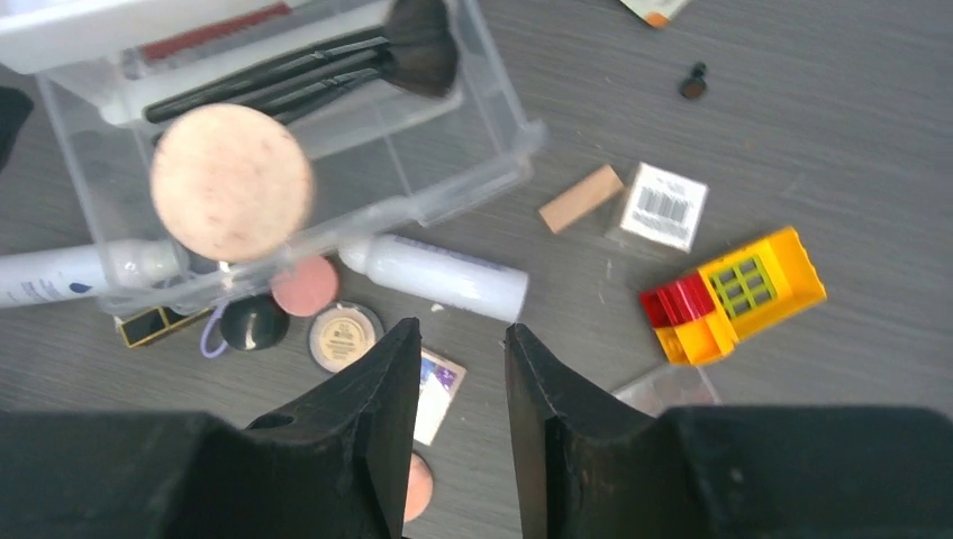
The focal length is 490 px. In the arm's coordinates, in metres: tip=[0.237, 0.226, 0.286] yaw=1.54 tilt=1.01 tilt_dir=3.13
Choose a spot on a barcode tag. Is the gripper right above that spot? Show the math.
Barcode tag: at (666, 195)
Spot straight below the gripper: (470, 339)
Offset right in the image: about 0.155 m
Offset up in the image: about 0.113 m
Image right, in the arm's axes = (cos(yaw), sin(yaw)) = (cos(1.54), sin(1.54)) = (0.031, 1.000)
Image up, in the arm's axes = (-sin(yaw), cos(yaw)) = (-1.000, 0.031)
Move = offset right * image right + offset up * image up = 0.155 * (0.031, 1.000) + 0.113 * (-1.000, 0.031) = (-0.108, 0.159) m
Goal = tip + move = (0.237, 0.226) + (-0.108, 0.159) = (0.129, 0.385) m
Length of the move = sqrt((-0.108)^2 + 0.159^2) = 0.192 m
Lined up (within 0.02 m)? 0.192 >= 0.02, so no
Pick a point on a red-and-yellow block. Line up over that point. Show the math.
Red-and-yellow block: at (745, 291)
Spot straight below the gripper: (470, 339)
Offset right in the image: about 0.238 m
Offset up in the image: about 0.041 m
Image right, in the arm's axes = (cos(yaw), sin(yaw)) = (cos(1.54), sin(1.54)) = (0.031, 1.000)
Image up, in the arm's axes = (-sin(yaw), cos(yaw)) = (-1.000, 0.031)
Move = offset right * image right + offset up * image up = 0.238 * (0.031, 1.000) + 0.041 * (-1.000, 0.031) = (-0.034, 0.239) m
Goal = tip + move = (0.237, 0.226) + (-0.034, 0.239) = (0.203, 0.465) m
Length of the move = sqrt((-0.034)^2 + 0.239^2) = 0.241 m
Lined up already (within 0.02 m)? 0.241 >= 0.02, so no
